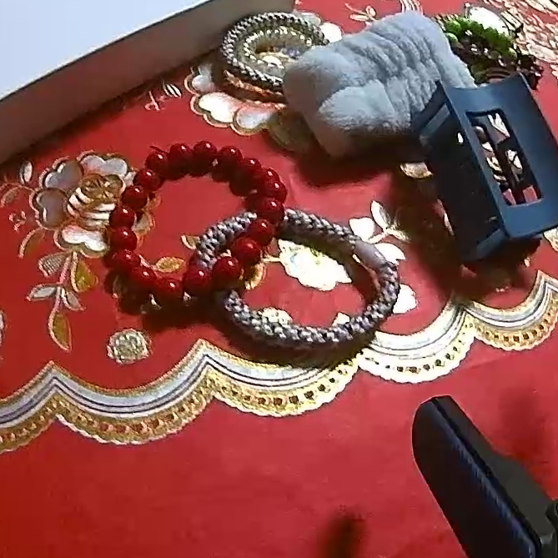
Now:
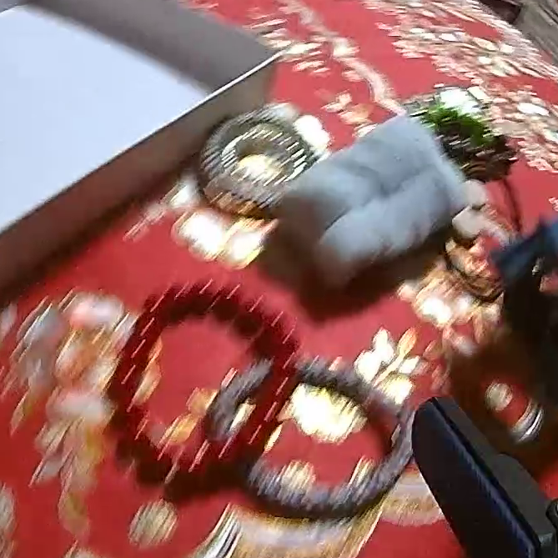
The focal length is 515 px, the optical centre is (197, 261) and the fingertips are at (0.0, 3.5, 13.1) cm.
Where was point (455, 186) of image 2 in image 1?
[462, 78]
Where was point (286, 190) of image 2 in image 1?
[288, 67]
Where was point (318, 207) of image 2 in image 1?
[316, 82]
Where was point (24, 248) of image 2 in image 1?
[42, 112]
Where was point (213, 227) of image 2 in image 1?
[226, 103]
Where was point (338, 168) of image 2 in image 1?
[339, 50]
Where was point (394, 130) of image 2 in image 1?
[401, 22]
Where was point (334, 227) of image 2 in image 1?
[330, 100]
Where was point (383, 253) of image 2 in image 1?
[378, 127]
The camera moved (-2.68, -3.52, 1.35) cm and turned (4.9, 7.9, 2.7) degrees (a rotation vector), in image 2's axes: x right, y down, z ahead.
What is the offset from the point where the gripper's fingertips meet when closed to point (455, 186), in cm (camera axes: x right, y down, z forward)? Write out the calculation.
Same point in image 1: (462, 78)
Lens distortion: too large to triangulate
Depth by eye ≈ 18.8 cm
Right of the camera ≈ 10.4 cm
Down from the camera ≈ -3.1 cm
Offset = (right, down, depth) - fingertips = (10.4, -3.1, 18.8) - (0.0, 3.5, 13.1) = (10.4, -6.6, 5.7) cm
Between the fingers? no
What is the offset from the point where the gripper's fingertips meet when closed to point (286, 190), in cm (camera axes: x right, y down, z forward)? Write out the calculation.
Same point in image 1: (288, 67)
Lens distortion: large, but it has little effect on this depth
With the camera's turn undone = (288, 67) rotated by (-4.9, -7.9, -2.7) degrees = (207, 116)
Disparity in x = 207 - 286 = -79 px
Pixels from centre = 207 - 197 = 10 px
Depth = (focal length · move right - pixels from centre · move ahead) / disparity = (515 · (-2.68) - 10 · 1.35) / (-79) = (-1380.2 - 13.5) / (-79) = -1393.7 / (-79) = 17.6 cm
Right of the camera = (x - centre x) · depth / focal length = (286 - 197) · 17.6 / 515 = 3.0 cm
Down from the camera = (y - centre y) · depth / focal length = (190 - 261) · 17.6 / 515 = -2.4 cm
Offset = (right, down, depth) - fingertips = (3.0, -2.4, 17.6) - (0.0, 3.5, 13.1) = (3.0, -5.9, 4.5) cm
Between the fingers? no
